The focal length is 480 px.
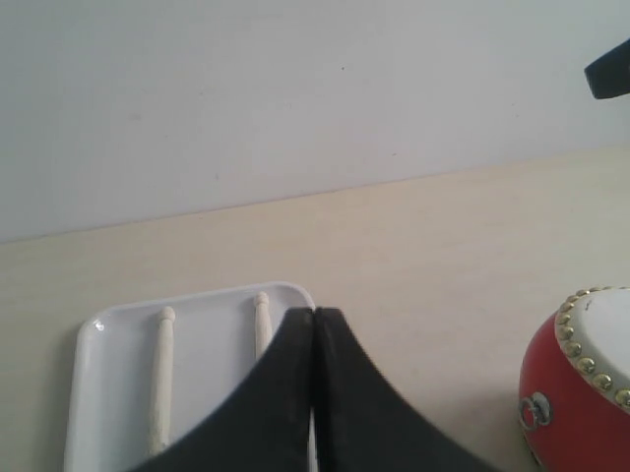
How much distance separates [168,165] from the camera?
54.3 cm

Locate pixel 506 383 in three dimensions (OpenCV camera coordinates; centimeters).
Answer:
(15.9, 13.9, 40.3)

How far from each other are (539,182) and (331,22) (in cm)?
42.2

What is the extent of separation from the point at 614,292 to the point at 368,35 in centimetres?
36.9

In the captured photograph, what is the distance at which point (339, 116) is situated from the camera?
0.599 metres

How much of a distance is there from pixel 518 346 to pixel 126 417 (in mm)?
331

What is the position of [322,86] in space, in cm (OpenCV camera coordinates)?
(1.1, -15.0, 56.7)

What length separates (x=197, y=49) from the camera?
0.488m

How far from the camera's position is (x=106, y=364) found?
38.6 cm

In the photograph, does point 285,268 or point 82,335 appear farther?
point 285,268

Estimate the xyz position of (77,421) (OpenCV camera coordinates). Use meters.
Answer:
(-0.163, 0.143, 0.338)

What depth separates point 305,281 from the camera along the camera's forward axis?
49.7cm

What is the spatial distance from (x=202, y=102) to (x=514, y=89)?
445 mm

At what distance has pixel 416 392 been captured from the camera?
387 millimetres

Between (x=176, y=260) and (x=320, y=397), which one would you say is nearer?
(x=320, y=397)

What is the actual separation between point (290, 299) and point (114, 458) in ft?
0.647

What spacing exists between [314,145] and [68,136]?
27.3 centimetres

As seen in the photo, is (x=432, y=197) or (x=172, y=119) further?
(x=432, y=197)

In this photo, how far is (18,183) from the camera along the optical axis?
0.489m

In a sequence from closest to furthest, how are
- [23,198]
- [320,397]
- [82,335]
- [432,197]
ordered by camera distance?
[320,397]
[82,335]
[23,198]
[432,197]

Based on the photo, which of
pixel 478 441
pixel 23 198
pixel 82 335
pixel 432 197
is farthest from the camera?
pixel 432 197

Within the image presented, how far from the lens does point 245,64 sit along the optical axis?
516 millimetres

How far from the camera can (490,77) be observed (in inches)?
26.19
